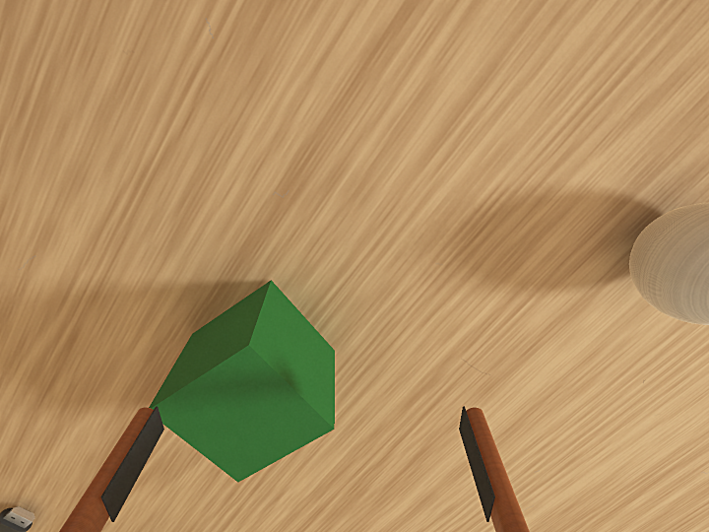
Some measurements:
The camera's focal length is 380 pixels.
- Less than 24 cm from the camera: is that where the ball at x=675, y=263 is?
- Yep.
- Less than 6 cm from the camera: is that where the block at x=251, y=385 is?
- Nope.
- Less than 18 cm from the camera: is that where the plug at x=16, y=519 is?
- Nope.
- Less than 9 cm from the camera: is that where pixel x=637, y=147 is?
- Nope.
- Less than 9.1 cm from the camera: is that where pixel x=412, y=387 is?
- Nope.
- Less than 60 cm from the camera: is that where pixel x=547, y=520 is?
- Yep.
